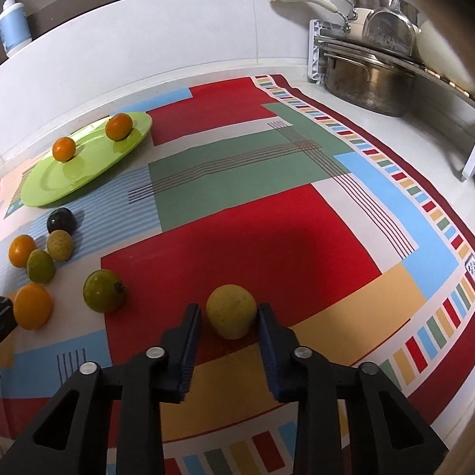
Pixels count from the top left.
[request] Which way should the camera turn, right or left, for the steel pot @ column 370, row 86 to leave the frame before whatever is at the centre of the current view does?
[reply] left
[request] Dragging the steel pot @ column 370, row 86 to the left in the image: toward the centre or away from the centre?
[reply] toward the centre
